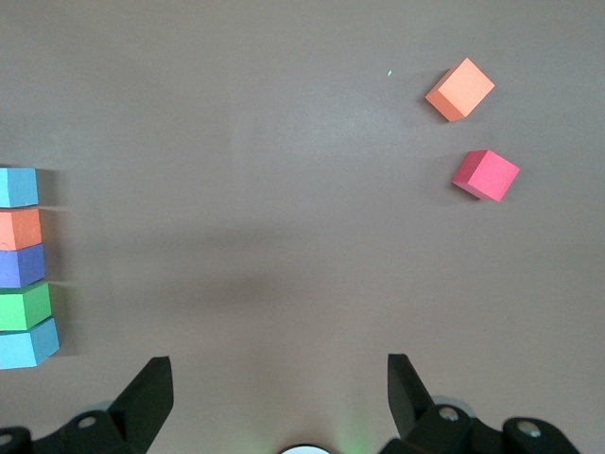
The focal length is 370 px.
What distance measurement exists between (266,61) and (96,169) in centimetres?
33.2

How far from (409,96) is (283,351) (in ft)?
1.621

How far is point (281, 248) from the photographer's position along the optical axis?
63.5cm

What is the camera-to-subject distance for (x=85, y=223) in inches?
24.36

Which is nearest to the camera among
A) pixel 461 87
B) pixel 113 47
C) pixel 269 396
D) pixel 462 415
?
pixel 462 415

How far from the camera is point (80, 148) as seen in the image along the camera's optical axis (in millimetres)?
599

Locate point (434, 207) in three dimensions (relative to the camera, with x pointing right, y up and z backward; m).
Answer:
(0.224, 0.036, -0.631)

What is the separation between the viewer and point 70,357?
65.9 cm

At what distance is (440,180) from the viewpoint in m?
0.623

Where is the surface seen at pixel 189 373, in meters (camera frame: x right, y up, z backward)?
(-0.212, -0.266, -0.670)

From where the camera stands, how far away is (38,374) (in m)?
0.663

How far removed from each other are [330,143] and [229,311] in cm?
34.3

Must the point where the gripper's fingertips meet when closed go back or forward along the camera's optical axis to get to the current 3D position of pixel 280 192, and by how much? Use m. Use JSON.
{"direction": "forward", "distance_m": 0.456}

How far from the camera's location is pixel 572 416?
703mm

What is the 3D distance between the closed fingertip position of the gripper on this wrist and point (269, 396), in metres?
0.580

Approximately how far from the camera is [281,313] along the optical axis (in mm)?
655

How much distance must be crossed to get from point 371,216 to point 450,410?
0.536m

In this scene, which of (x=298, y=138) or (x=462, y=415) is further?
(x=298, y=138)

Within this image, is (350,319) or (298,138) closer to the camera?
(298,138)

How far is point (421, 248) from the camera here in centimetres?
64.2

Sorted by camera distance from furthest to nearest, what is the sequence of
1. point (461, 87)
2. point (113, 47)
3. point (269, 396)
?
point (269, 396) → point (113, 47) → point (461, 87)

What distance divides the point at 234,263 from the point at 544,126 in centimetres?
57.5

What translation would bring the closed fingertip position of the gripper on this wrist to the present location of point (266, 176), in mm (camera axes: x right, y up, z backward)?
(-54, 147, -451)

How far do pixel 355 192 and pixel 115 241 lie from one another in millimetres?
420

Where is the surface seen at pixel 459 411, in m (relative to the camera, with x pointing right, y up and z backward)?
(0.044, -0.052, -0.103)

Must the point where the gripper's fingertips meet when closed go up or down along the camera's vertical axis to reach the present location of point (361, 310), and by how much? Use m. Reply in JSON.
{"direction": "down", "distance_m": 0.088}

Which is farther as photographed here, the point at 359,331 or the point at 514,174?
the point at 359,331
